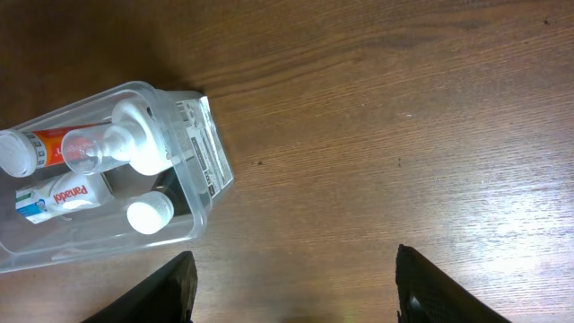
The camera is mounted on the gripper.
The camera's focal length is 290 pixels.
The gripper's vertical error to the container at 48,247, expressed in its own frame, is 14.5 cm down.
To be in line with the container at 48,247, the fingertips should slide 25.7 cm left.
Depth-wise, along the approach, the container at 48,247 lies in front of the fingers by 17.2 cm.
